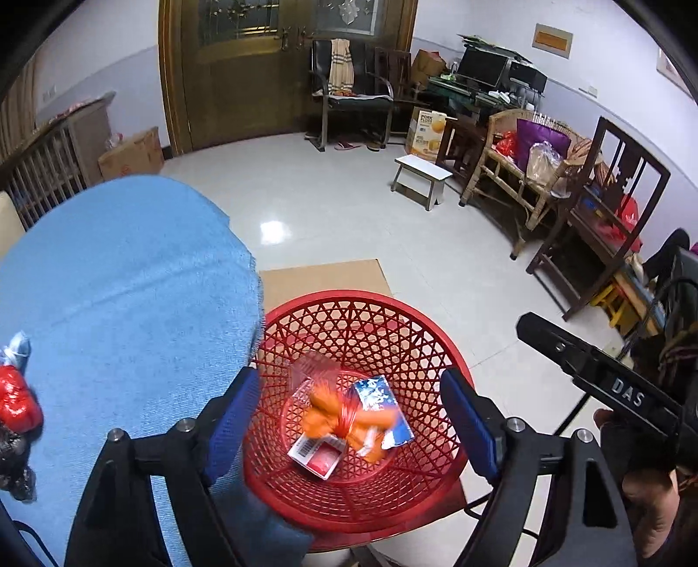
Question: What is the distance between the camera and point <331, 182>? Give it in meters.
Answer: It's 1.571m away.

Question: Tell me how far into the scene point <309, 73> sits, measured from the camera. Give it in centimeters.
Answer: It's roughly 171.7cm from the lens.

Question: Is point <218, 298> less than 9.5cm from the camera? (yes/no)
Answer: No.

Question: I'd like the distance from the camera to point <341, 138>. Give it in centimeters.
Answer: It's 211.5cm away.

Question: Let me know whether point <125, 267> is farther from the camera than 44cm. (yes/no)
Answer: No.

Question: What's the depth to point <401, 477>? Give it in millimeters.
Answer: 226mm, roughly.

